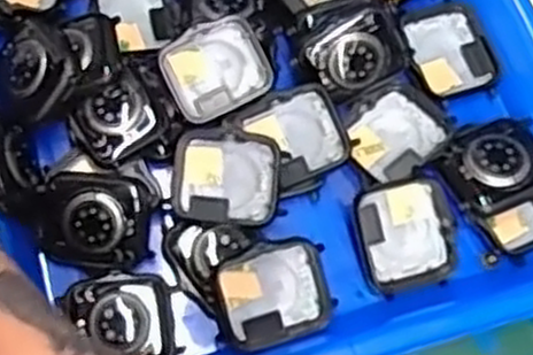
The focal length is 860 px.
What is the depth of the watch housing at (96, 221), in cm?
34.5
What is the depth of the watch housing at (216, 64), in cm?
36.5
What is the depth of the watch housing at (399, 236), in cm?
34.6
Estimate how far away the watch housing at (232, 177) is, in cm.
34.9
